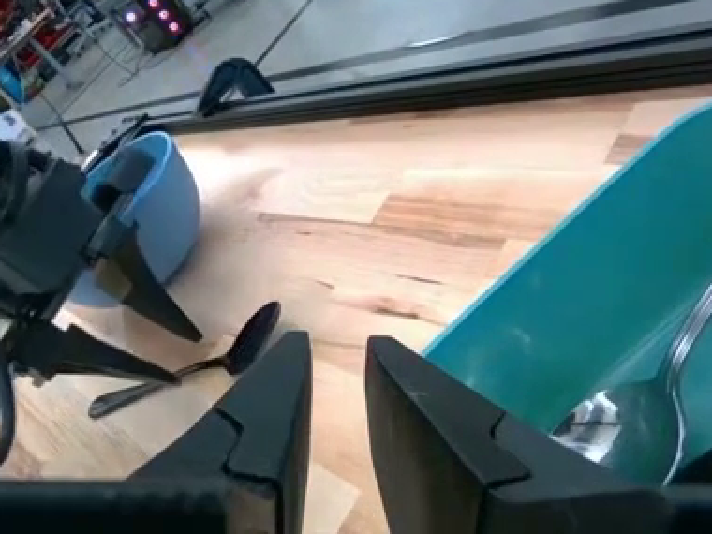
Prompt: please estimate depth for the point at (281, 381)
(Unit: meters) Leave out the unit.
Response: 0.082

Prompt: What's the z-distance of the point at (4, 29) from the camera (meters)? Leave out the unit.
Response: 4.646

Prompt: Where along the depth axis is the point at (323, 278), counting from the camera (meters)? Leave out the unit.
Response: 0.348

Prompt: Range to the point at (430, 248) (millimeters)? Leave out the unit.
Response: 317

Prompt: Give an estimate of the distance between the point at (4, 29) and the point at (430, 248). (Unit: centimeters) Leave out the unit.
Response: 557.9

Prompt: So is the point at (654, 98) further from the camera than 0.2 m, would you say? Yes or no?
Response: yes

